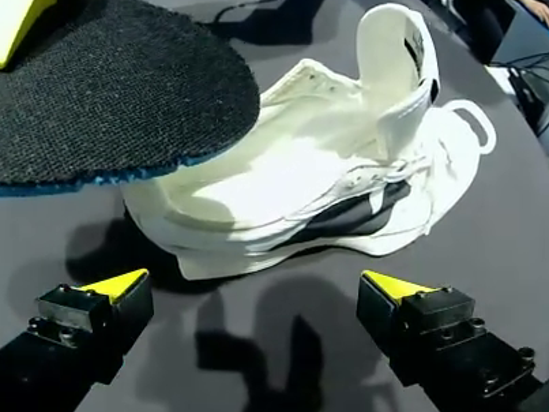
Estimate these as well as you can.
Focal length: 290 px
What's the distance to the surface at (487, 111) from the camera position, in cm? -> Approximately 29.9 cm
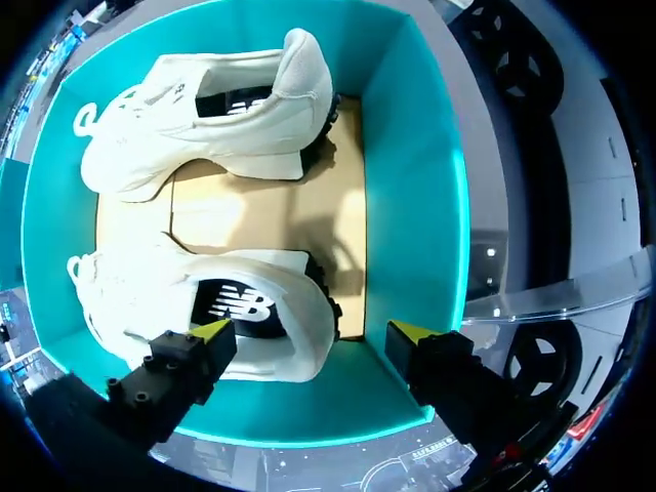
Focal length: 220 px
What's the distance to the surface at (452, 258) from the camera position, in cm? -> Approximately 9.5 cm
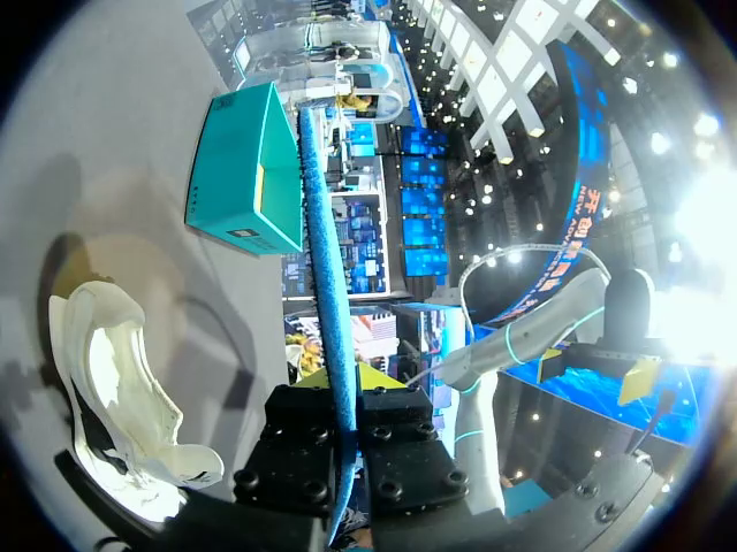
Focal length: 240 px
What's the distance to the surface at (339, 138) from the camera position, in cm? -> Approximately 576.0 cm
